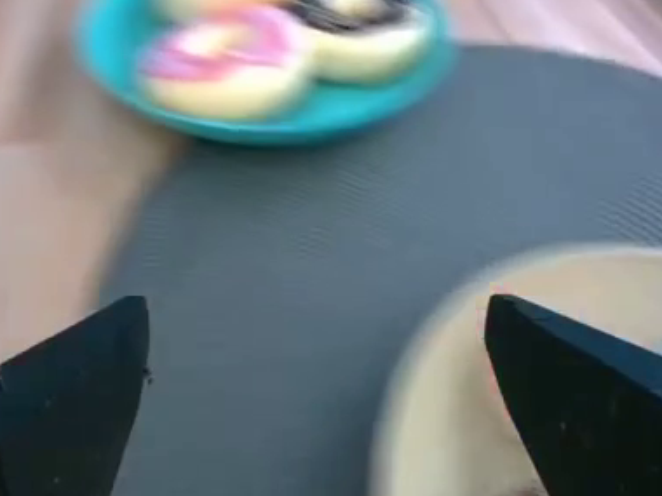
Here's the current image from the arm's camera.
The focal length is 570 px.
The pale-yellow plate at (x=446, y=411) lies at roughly 19 centimeters from the camera.
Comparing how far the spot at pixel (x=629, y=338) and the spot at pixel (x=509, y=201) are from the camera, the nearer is the spot at pixel (x=629, y=338).
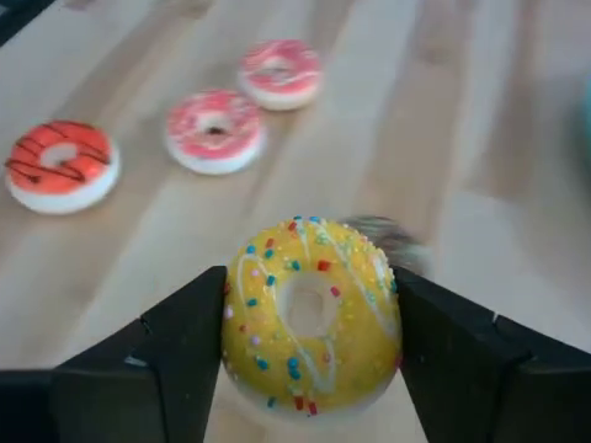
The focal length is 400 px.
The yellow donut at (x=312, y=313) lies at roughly 10 centimeters from the camera.
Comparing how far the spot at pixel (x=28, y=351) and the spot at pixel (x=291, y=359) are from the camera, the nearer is the spot at pixel (x=291, y=359).
